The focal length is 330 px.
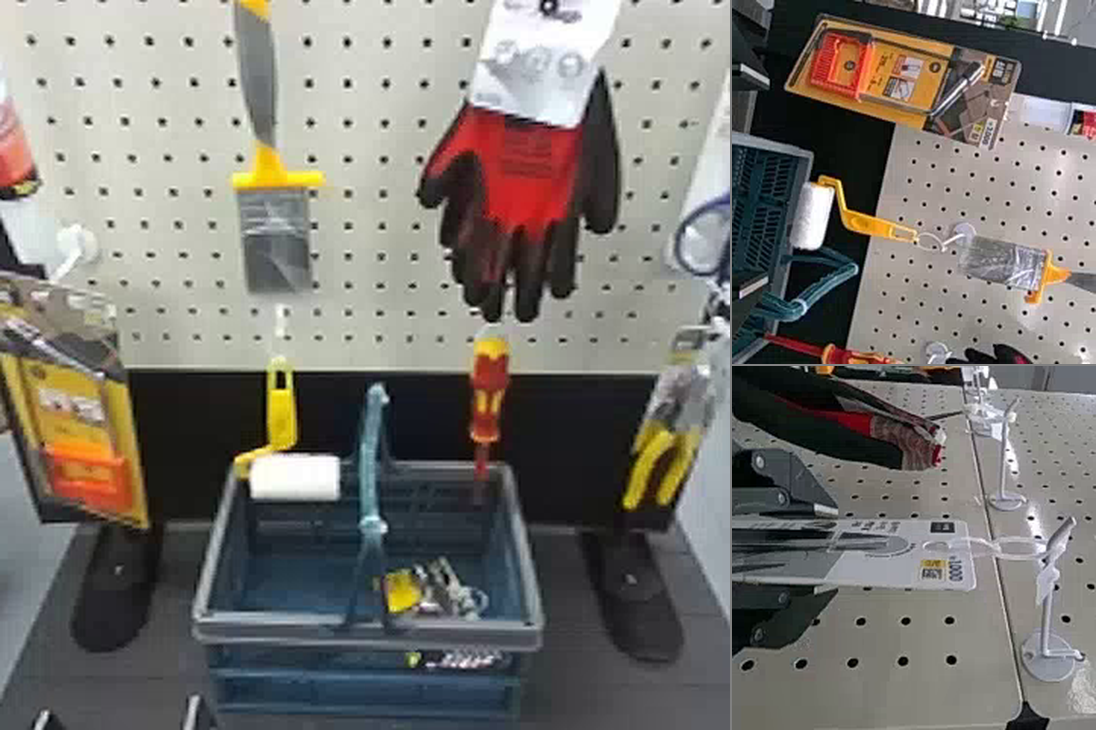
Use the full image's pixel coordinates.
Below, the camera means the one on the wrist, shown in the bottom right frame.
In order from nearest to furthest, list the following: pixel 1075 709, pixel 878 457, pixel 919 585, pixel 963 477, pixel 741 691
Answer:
1. pixel 919 585
2. pixel 1075 709
3. pixel 741 691
4. pixel 878 457
5. pixel 963 477

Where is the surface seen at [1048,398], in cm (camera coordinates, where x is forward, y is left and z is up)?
(57.1, -24.6, 27.7)

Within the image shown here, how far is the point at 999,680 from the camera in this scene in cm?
18.6

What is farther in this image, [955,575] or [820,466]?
[820,466]

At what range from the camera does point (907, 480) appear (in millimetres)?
355

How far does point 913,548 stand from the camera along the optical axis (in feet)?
0.471

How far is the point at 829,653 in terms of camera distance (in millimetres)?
208

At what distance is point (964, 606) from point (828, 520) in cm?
11.1

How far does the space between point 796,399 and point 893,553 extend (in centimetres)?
16.1

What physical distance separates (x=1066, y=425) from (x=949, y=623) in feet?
1.326

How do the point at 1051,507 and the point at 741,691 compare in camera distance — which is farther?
the point at 1051,507

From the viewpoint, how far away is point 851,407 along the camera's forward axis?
247 millimetres

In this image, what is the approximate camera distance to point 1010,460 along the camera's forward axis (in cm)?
39.0

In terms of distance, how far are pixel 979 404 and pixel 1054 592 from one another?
1.247 ft

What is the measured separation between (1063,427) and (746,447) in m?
0.424

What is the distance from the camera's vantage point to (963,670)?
0.193 meters

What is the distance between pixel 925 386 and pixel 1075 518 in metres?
0.428

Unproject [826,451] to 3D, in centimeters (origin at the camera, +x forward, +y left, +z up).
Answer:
(25.8, 6.3, 7.2)

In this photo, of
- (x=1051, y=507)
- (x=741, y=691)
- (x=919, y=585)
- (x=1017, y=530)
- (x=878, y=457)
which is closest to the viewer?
(x=919, y=585)

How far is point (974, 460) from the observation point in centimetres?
38.8

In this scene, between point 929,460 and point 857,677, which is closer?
point 857,677

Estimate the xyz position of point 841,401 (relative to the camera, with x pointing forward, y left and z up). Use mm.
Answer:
(243, 50, 104)

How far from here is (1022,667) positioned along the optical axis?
0.191 m
